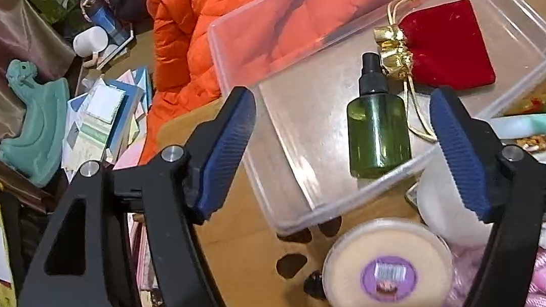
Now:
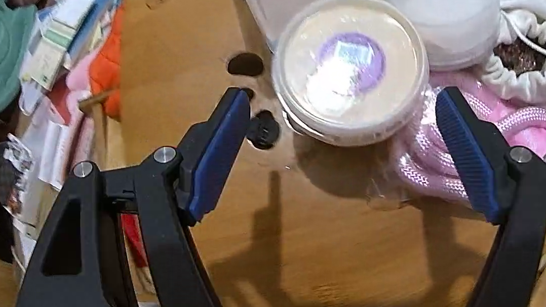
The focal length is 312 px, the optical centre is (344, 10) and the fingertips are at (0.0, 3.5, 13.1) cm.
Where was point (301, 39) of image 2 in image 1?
[343, 267]
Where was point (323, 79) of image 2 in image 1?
[366, 295]
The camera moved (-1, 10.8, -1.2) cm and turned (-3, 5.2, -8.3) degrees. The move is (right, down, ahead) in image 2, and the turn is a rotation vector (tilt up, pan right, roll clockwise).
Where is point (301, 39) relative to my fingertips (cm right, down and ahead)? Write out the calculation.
Same point in image 1: (343, 267)
Lens distortion: too large to triangulate
Estimated depth ≈ 13.6 cm
Right of the camera = (x - centre x) × depth / focal length = (301 - 344) × 13.6 / 312 = -1.9 cm
Down from the camera = (y - centre y) × depth / focal length = (39 - 10) × 13.6 / 312 = 1.3 cm
Offset = (right, down, depth) - fingertips = (-1.9, 1.3, 13.6) - (0.0, 3.5, 13.1) = (-1.9, -2.2, 0.5) cm
Between the fingers? no
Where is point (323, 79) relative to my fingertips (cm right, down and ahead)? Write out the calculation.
Same point in image 1: (366, 295)
Lens distortion: too large to triangulate
Estimated depth ≈ 12.6 cm
Right of the camera = (x - centre x) × depth / focal length = (323 - 344) × 12.6 / 312 = -0.8 cm
Down from the camera = (y - centre y) × depth / focal length = (79 - 10) × 12.6 / 312 = 2.8 cm
Offset = (right, down, depth) - fingertips = (-0.8, 2.8, 12.6) - (0.0, 3.5, 13.1) = (-0.8, -0.7, -0.5) cm
Between the fingers? yes
